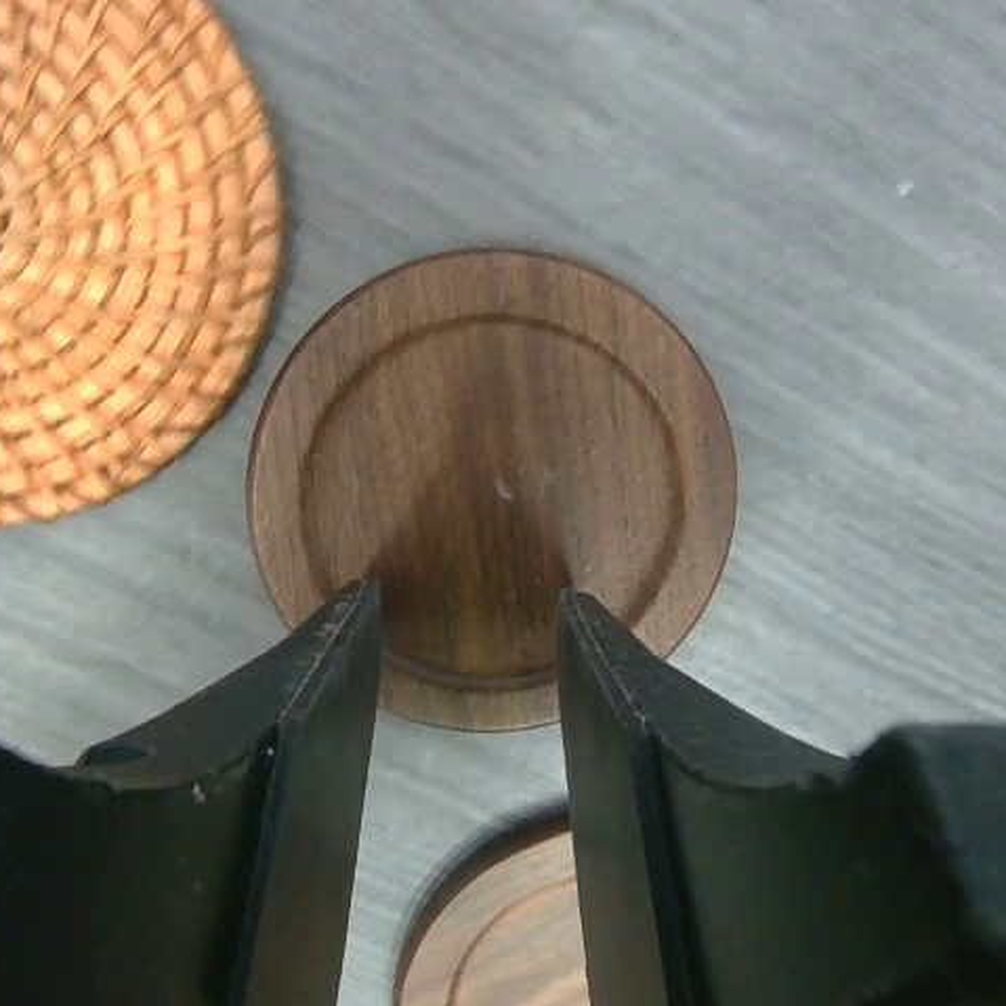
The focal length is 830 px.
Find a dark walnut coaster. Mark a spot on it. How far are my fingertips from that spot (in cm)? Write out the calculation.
Where the fingertips would meet: at (464, 601), depth ≈ 14.9 cm
Dark walnut coaster: at (492, 435), depth ≈ 14.6 cm
Ahead = object depth - fingertip depth = 14.6 - 14.9 = -0.3 cm
Right of the fingertips ≈ 0.5 cm
Down from the fingertips ≈ -3.0 cm
Straight-line distance = sqrt(ahead^2 + right^2 + down^2) = sqrt((-0.3)^2 + 0.5^2 + (-3.0)^2) = 3.1 cm
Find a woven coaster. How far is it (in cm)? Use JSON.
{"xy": [45, 198], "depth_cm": 13.5}
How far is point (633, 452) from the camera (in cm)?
14.7
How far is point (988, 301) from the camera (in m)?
0.156
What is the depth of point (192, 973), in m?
0.061
